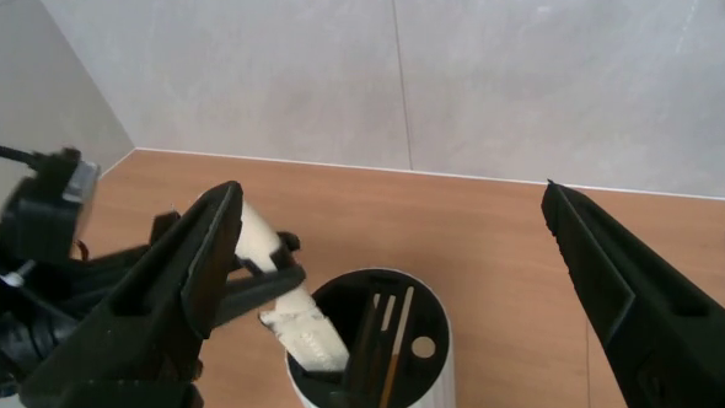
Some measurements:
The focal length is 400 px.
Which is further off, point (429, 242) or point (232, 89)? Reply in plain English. I think point (232, 89).
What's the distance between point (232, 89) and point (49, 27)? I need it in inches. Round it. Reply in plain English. Close to 17 inches.
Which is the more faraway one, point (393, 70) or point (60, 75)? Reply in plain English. Probably point (60, 75).
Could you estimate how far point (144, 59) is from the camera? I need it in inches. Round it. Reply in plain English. It's about 35 inches away.
